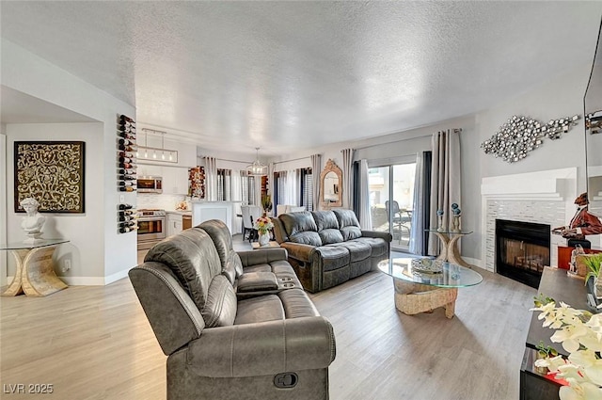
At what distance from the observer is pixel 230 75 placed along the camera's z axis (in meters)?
3.01

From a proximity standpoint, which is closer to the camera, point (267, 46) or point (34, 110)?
point (267, 46)

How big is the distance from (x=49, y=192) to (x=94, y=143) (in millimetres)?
923

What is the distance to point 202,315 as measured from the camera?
1.38 m

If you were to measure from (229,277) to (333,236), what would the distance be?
8.31 ft

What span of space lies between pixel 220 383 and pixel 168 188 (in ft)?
21.4

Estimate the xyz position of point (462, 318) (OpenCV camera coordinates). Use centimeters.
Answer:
(171, 126, 267)

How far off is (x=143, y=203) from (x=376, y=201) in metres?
6.11

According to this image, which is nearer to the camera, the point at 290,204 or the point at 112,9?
the point at 112,9

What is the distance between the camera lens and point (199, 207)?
626cm

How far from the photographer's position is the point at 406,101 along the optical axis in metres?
3.79

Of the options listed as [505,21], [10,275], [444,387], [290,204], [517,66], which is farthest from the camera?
[290,204]

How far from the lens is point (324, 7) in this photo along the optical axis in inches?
74.5

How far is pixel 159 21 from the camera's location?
205 centimetres

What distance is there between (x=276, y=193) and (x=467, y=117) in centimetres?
609

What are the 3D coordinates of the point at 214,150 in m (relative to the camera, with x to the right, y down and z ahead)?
(-2.66, -1.54, 7.78)

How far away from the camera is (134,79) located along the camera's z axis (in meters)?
3.10

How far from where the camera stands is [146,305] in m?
1.19

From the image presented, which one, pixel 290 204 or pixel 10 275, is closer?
pixel 10 275

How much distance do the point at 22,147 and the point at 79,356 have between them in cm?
322

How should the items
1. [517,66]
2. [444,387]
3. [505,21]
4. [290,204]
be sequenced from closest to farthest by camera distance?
1. [444,387]
2. [505,21]
3. [517,66]
4. [290,204]

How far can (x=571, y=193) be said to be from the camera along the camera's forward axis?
3.08 metres

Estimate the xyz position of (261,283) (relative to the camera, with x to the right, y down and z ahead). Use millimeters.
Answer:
(-343, 718, 2162)
